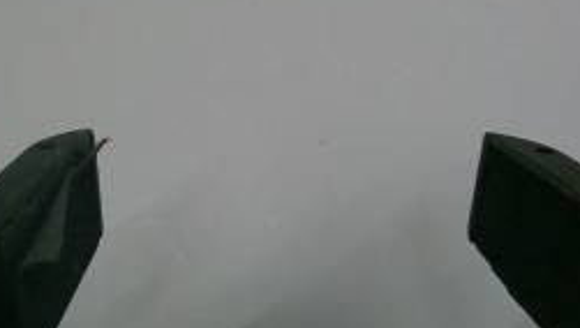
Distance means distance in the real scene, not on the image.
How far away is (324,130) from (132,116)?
69 mm

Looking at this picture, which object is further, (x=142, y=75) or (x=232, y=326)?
(x=142, y=75)

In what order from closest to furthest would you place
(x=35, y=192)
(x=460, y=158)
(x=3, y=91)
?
(x=35, y=192) < (x=460, y=158) < (x=3, y=91)

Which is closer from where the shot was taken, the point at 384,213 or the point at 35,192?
the point at 35,192

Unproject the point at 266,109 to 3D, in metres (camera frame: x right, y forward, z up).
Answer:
(-0.008, 0.176, 0.019)

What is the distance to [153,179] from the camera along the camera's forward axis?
161 millimetres

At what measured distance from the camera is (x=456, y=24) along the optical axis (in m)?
0.197

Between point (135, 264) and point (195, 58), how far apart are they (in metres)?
0.086

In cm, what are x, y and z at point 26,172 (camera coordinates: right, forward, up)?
(-4.2, 7.6, -0.1)

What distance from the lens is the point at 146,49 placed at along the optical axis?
197 millimetres

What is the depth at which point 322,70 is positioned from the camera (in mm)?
186

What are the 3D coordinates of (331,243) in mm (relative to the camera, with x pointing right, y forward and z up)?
(11, 146, -23)

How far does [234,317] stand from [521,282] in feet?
0.237

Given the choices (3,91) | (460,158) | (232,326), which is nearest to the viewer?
(232,326)

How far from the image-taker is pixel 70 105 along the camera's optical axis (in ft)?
0.596

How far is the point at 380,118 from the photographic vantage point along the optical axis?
0.172 meters

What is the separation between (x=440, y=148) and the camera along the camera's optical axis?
164 millimetres

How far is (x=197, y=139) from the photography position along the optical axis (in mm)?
169

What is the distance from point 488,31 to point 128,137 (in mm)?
139

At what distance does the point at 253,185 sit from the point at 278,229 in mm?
17

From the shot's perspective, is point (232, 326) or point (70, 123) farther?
point (70, 123)

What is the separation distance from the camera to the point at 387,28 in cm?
19.7
